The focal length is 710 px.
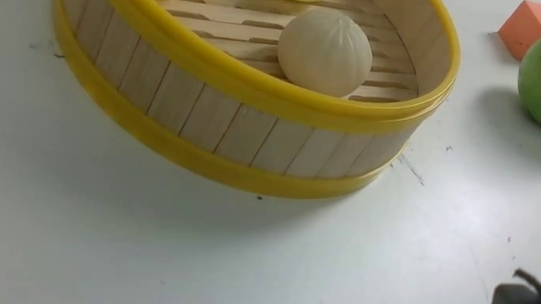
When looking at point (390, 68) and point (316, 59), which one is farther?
point (390, 68)

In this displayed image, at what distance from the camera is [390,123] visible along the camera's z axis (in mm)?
344

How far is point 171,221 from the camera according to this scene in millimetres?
319

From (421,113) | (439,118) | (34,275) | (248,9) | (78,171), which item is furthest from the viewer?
(439,118)

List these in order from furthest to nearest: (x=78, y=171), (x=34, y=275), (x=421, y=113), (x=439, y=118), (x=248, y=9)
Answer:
(x=439, y=118) > (x=248, y=9) > (x=421, y=113) > (x=78, y=171) > (x=34, y=275)

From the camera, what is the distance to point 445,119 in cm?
49.0

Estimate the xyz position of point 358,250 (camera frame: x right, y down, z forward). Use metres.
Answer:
(0.045, 0.050, 0.361)

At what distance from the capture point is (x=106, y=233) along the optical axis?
299 mm

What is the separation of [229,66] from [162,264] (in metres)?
0.089

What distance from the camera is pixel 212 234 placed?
1.065 ft

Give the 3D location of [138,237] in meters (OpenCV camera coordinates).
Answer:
(-0.057, 0.037, 0.306)

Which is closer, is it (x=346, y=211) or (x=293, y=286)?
(x=293, y=286)

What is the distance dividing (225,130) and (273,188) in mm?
46

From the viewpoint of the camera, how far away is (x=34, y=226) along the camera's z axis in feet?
0.940

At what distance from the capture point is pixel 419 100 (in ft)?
1.173

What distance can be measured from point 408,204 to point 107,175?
0.580ft

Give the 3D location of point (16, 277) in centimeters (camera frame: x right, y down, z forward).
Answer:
(-9.6, 4.7, 26.8)

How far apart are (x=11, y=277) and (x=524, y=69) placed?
39.4 centimetres

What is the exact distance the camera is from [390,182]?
1.353 ft

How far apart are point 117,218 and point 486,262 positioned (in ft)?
0.703

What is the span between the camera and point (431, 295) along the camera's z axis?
363mm
